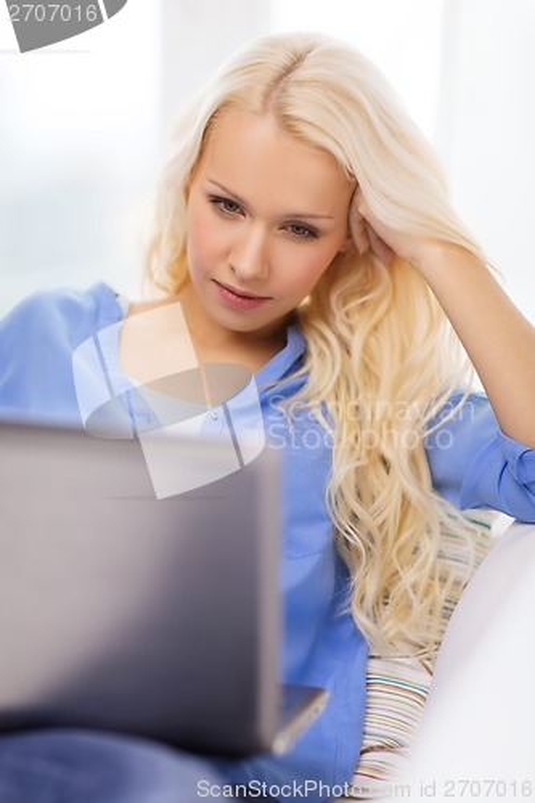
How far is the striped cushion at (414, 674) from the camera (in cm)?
140.5
